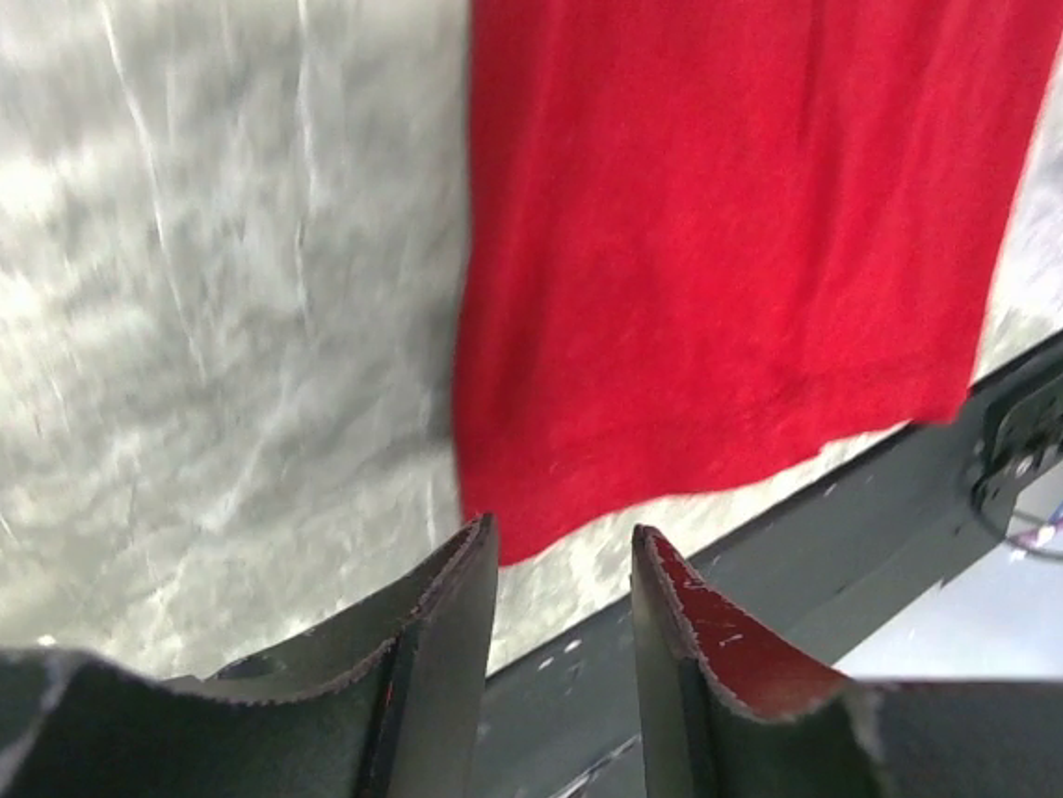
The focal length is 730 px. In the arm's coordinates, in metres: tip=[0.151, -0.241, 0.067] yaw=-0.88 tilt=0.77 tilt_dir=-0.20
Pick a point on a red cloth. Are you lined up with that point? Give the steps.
Red cloth: pixel (740, 205)
Spot straight below the gripper: (446, 449)
Offset right in the picture ≈ 0.091 m
Offset up in the picture ≈ 0.057 m
Picture right, in the arm's axes = (cos(yaw), sin(yaw)) = (cos(-0.88), sin(-0.88)) = (0.637, -0.771)
Picture up, in the arm's axes = (-sin(yaw), cos(yaw)) = (0.771, 0.637)
Move = offset right × picture right + offset up × picture up = 0.091 × (0.637, -0.771) + 0.057 × (0.771, 0.637) = (0.102, -0.034) m
Goal = tip + move = (0.151, -0.241) + (0.102, -0.034) = (0.253, -0.275) m
Distance to move = √(0.102² + (-0.034)²) = 0.108 m
Lined up (within 0.02 m)? 0.108 ≥ 0.02, so no
